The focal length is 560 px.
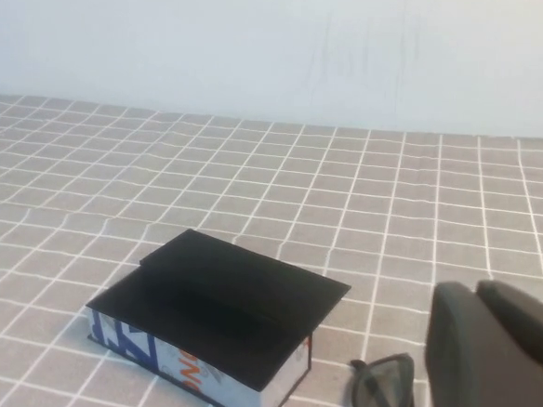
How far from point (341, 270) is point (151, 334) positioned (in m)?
0.20

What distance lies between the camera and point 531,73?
73.1 cm

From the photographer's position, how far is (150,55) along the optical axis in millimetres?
864

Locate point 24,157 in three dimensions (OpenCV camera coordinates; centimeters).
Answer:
(-33.0, -6.1, 75.5)

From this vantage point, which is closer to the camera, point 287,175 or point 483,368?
point 483,368

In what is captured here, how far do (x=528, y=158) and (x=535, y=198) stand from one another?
107mm

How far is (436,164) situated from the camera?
717 millimetres

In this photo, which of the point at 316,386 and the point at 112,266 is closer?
the point at 316,386

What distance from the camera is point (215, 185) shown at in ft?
2.24

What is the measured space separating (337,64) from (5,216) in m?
0.47

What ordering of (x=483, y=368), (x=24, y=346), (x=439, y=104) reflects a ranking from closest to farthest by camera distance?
(x=483, y=368) < (x=24, y=346) < (x=439, y=104)

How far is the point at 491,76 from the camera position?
2.447ft

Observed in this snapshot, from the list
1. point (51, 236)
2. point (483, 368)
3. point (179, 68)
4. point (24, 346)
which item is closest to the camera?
point (483, 368)

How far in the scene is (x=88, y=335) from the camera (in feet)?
1.49

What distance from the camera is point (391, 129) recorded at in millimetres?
817

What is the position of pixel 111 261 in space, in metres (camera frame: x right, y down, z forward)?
(-0.156, 0.057, 0.546)

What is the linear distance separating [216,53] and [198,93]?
2.85 inches

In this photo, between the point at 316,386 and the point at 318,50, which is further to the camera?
the point at 318,50

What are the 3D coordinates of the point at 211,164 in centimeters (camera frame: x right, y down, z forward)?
(-7.8, -5.0, 73.3)

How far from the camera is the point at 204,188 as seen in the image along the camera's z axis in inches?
26.70

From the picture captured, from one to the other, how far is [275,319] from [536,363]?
36.9 cm

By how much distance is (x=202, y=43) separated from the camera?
2.725 feet

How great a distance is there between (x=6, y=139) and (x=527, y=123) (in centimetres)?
72.0
